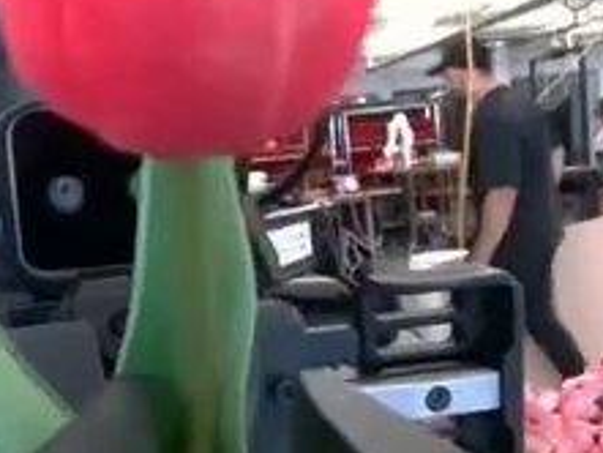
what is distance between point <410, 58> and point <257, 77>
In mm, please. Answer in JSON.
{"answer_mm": 5273}
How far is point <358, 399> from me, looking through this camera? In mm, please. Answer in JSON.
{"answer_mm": 98}
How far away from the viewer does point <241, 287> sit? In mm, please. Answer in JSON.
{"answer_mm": 104}
